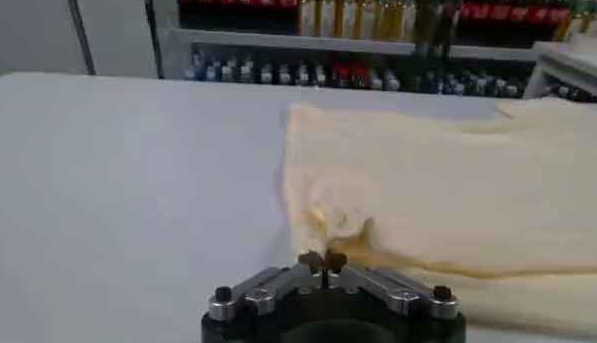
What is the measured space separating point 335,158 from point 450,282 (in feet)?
0.556

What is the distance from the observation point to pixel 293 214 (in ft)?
0.881

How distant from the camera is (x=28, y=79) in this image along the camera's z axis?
484mm

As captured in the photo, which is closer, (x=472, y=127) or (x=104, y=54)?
(x=472, y=127)

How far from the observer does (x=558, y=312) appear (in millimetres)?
199

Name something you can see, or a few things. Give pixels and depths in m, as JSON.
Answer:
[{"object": "bottle shelves", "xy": [381, 28], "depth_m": 1.196}]

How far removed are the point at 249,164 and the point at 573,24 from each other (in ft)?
4.784

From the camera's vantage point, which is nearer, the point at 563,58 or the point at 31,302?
the point at 31,302

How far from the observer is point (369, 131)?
404 millimetres

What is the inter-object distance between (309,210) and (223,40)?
3.495ft

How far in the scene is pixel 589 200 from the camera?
12.19 inches

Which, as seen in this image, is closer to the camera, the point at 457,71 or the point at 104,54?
the point at 457,71

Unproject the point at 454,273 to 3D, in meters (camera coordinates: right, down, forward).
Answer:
(0.108, 0.071, 0.227)

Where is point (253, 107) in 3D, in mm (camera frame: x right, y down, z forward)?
(-61, -86, 451)

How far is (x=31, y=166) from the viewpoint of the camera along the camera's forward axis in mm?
306

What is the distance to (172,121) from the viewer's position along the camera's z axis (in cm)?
40.1

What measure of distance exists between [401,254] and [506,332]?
0.248 feet

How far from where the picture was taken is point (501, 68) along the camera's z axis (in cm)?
139.9
